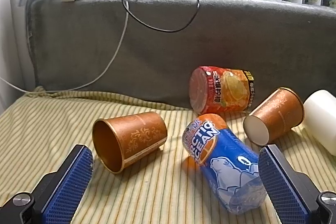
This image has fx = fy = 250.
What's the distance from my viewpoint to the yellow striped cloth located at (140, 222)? about 238 mm
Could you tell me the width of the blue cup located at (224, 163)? about 58 mm
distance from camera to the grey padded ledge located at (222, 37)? about 466 mm
